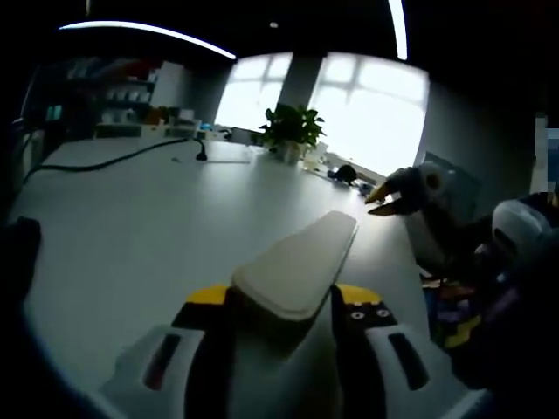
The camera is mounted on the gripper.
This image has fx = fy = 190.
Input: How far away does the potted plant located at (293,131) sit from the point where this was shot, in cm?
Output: It's about 101.2cm away.
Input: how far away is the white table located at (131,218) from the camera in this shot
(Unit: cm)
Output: 15.1cm from the camera.
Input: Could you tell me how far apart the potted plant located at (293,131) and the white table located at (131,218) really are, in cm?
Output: It's about 100.0cm.
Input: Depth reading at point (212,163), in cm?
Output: About 49.8cm.
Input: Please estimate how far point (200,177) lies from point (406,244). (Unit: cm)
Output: I'd say 46.7cm.
